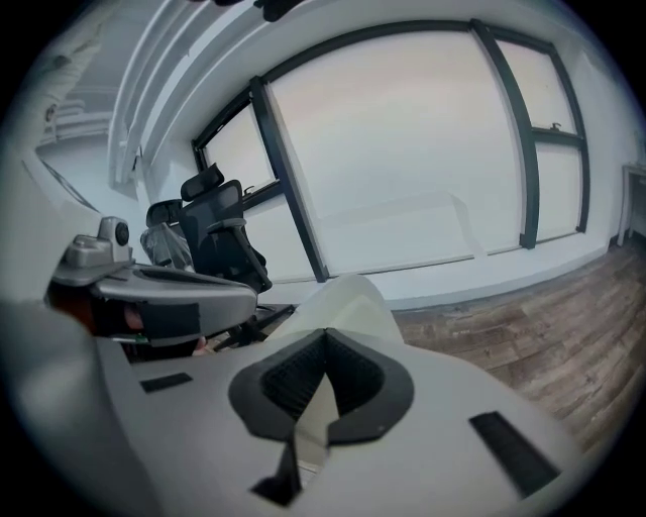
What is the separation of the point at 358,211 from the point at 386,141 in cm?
48.0

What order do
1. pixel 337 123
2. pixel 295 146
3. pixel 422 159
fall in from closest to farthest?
pixel 422 159 → pixel 337 123 → pixel 295 146

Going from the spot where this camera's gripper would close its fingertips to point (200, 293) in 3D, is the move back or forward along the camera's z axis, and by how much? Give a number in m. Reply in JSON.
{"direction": "back", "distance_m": 0.034}

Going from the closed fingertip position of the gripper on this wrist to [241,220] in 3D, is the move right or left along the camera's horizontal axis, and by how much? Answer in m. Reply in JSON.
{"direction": "left", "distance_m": 0.350}

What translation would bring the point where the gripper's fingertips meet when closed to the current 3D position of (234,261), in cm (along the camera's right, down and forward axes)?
(-54.7, -1.5, 77.0)

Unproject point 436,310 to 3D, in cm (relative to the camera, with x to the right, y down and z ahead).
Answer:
(62.6, 30.7, 70.2)

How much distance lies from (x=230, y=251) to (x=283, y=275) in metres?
0.667

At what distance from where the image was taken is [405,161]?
0.776 meters

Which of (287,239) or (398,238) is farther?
(287,239)

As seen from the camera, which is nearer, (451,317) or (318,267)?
(451,317)

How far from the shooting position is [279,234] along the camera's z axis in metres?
1.277

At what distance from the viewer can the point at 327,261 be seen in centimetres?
125.9

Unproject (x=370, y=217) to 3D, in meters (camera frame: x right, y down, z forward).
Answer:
(0.324, -0.255, 0.995)

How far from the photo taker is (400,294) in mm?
827

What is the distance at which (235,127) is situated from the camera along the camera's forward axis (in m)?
0.970

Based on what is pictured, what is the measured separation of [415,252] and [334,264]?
2.044 ft

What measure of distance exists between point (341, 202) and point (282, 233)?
566 mm

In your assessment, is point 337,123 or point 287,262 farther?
point 287,262

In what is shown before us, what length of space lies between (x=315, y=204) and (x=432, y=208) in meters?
0.802

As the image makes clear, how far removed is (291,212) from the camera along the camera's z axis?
1.079m

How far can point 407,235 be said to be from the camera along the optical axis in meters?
0.958

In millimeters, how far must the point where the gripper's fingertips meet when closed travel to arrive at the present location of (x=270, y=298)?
1301

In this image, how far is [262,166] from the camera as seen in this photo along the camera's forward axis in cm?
106.1

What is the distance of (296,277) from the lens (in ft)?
4.640

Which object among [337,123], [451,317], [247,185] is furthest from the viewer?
[247,185]

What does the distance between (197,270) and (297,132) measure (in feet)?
3.874

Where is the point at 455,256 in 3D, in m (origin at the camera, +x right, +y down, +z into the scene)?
(0.936, 0.014, 0.879)
